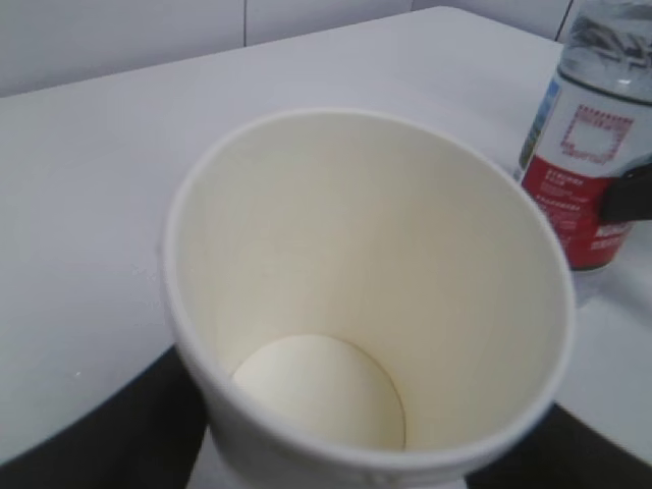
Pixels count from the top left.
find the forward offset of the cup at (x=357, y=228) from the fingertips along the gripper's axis Roughly 2.1 centimetres.
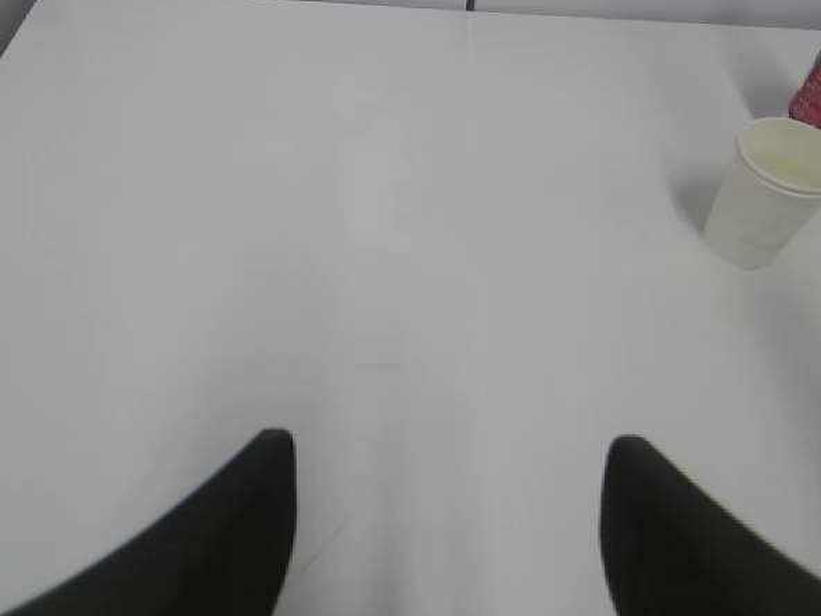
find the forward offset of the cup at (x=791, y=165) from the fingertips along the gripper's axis Roughly 33.3 centimetres.
